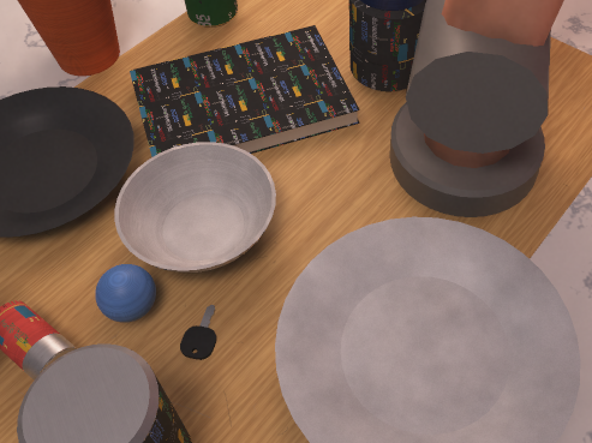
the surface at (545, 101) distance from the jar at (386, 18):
18.1 cm.
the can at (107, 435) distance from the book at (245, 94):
35.5 cm.
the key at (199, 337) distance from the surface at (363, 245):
14.0 cm.
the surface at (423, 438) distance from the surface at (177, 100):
36.7 cm.
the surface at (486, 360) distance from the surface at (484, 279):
6.4 cm.
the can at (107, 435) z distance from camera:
37.8 cm.
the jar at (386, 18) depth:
58.4 cm.
